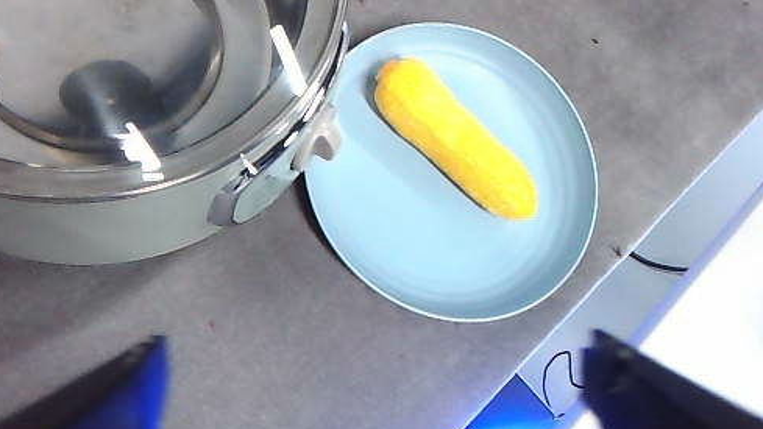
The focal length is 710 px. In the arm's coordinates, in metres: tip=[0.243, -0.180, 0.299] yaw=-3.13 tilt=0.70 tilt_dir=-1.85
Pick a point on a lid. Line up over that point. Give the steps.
Lid: at (99, 25)
Going straight down, the gripper lands at: (259, 411)
Offset right in the picture ≈ -0.094 m
Offset up in the picture ≈ 0.184 m
Picture right, in the arm's axes = (cos(yaw), sin(yaw)) = (cos(-3.13), sin(-3.13)) = (-1.000, -0.012)
Picture up, in the arm's axes = (-sin(yaw), cos(yaw)) = (0.012, -1.000)
Move = offset right * picture right + offset up * picture up = -0.094 * (-1.000, -0.012) + 0.184 * (0.012, -1.000) = (0.096, -0.183) m
Target = tip + move = (0.243, -0.180) + (0.096, -0.183) = (0.339, -0.363) m
Distance to move = sqrt(0.096^2 + (-0.183)^2) = 0.207 m
Lined up before the move (within 0.02 m)? 0.207 >= 0.02, so no
